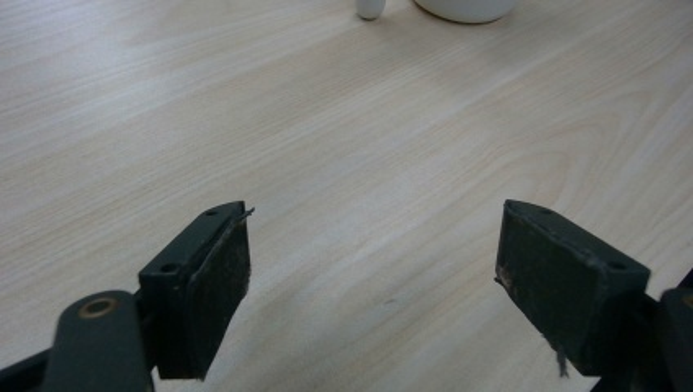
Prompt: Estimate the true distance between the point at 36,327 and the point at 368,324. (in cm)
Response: 10.6 cm

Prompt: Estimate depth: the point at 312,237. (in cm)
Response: 13.4 cm

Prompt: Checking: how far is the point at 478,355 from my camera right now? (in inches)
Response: 4.5 in

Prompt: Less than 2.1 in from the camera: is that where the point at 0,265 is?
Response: No

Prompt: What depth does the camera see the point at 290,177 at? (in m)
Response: 0.148 m

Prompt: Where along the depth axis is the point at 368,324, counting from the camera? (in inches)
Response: 4.7 in

